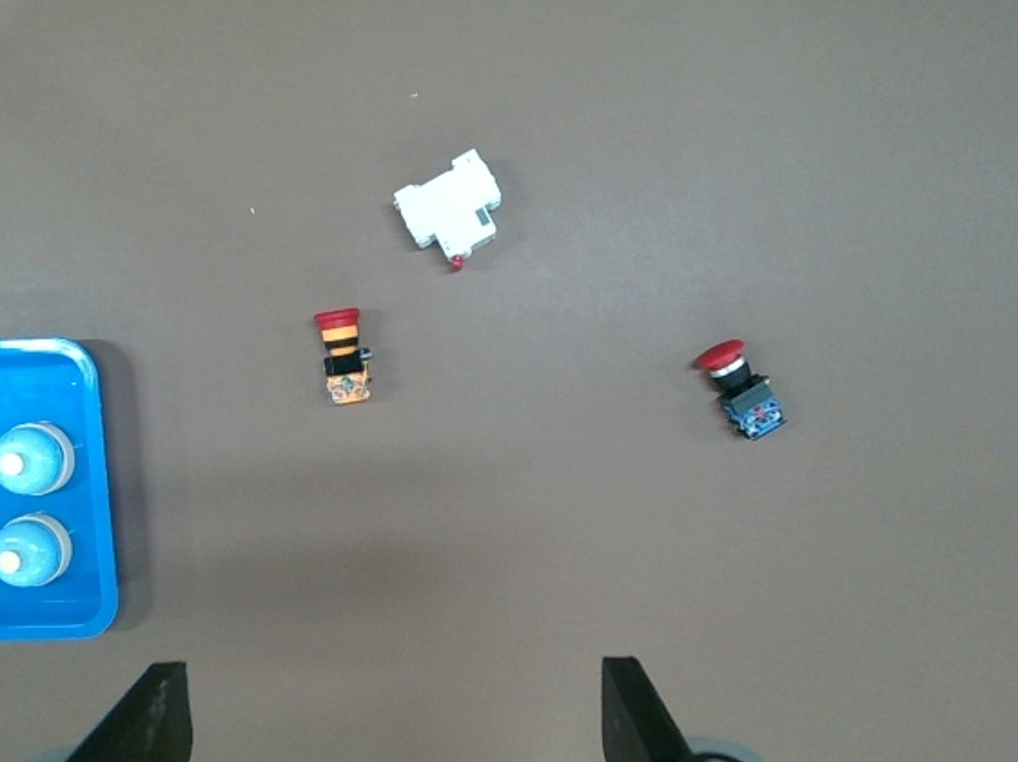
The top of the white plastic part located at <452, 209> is 3 cm above the work surface.
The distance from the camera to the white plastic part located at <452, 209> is 55 cm.
